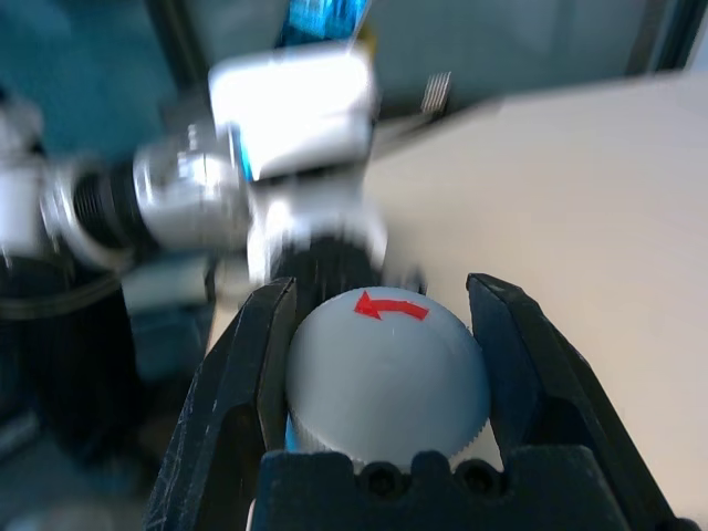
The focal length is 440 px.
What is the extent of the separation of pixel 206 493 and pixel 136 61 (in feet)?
4.403

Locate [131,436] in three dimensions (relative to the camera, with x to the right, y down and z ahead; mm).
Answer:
(-598, 468, 1186)

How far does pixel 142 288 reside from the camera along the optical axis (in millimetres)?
1614

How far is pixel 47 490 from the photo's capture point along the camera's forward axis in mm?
967

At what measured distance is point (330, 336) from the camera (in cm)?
11.2

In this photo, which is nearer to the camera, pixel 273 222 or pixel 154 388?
pixel 273 222

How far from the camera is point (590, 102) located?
619 millimetres

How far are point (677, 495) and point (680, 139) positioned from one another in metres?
0.443

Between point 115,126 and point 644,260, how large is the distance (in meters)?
1.340

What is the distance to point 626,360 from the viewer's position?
0.964 feet

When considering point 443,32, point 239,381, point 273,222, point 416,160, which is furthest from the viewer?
point 443,32

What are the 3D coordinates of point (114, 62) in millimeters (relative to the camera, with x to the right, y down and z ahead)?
(-624, -546, 1146)

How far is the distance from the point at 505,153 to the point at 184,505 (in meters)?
0.551

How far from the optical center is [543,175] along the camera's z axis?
19.03 inches

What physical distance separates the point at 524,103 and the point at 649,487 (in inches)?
26.91

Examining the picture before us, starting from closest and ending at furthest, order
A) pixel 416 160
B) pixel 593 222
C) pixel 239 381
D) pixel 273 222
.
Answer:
pixel 239 381 < pixel 273 222 < pixel 593 222 < pixel 416 160

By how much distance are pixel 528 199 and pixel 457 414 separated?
40.0 cm

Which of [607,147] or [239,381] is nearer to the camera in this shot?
[239,381]

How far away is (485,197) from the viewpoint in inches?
18.33

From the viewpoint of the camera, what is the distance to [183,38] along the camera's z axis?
105.5cm

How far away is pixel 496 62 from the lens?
1068 millimetres

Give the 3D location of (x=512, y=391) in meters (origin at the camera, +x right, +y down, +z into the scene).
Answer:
(0.036, 0.027, 0.095)

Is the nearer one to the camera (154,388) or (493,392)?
(493,392)
